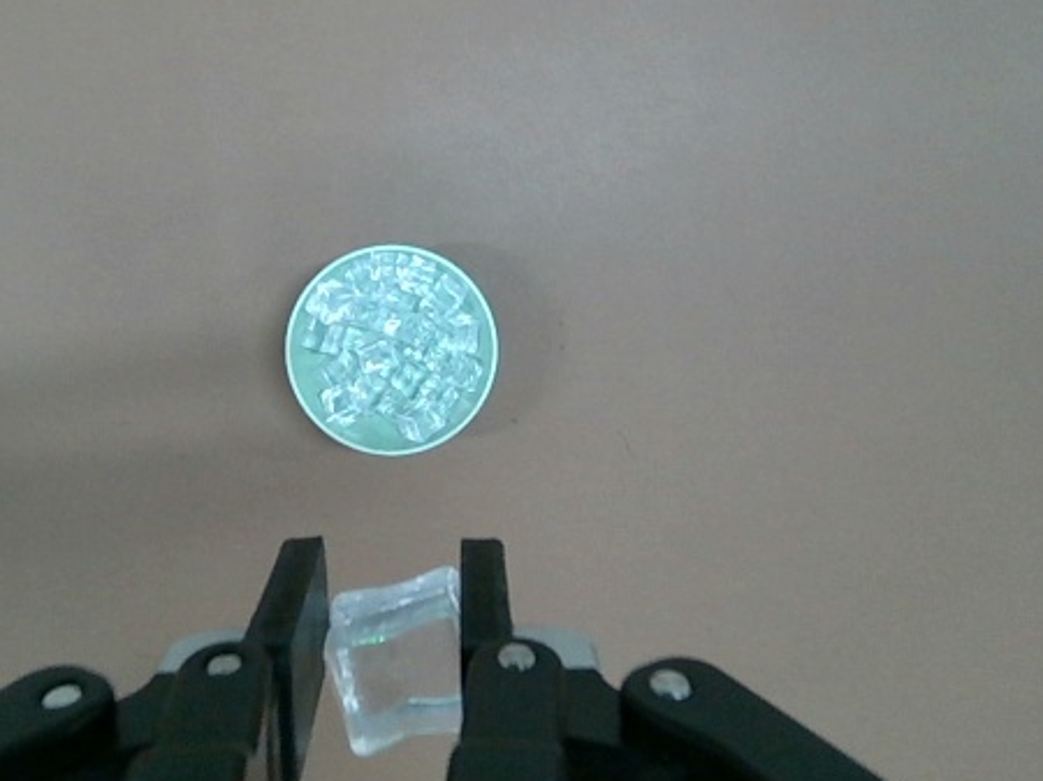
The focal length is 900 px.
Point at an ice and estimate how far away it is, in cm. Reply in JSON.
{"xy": [395, 633], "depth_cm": 16.2}
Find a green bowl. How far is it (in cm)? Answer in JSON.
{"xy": [376, 436], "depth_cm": 58.9}
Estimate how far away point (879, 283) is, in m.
0.628
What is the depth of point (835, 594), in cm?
63.7
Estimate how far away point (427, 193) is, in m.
0.617
